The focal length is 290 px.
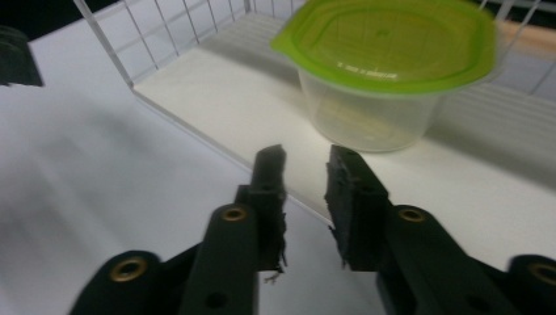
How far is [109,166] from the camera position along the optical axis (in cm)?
21.0

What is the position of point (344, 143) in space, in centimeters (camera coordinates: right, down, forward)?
(4.2, -0.8, 17.8)

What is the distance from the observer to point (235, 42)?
0.894ft

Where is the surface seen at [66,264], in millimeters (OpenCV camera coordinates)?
(-123, 62, 164)

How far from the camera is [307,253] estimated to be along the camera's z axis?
0.16 metres

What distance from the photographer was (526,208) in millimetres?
145

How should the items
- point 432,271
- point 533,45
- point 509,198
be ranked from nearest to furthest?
point 432,271 < point 509,198 < point 533,45

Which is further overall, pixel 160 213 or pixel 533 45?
pixel 533 45

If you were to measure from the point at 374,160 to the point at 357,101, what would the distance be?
0.163 feet

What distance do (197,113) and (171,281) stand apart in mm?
168

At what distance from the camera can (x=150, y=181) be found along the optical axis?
19.7 centimetres

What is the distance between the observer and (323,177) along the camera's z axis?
0.17 meters

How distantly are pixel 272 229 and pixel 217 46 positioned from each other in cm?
23.8

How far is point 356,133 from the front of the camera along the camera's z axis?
16.3cm

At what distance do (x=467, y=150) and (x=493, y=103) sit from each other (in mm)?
52

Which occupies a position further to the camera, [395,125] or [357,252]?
[395,125]

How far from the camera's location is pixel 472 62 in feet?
0.41

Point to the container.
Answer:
[386,64]
